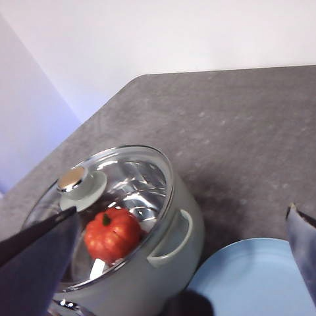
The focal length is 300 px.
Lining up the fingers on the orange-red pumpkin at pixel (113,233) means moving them 9.6 centimetres to the left and 17.4 centimetres down.
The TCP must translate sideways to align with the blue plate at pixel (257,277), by 9.8 centimetres to the right.
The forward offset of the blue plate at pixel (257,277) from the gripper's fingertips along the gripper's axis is 19.2 centimetres.
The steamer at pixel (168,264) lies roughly 24.5 centimetres from the fingertips.
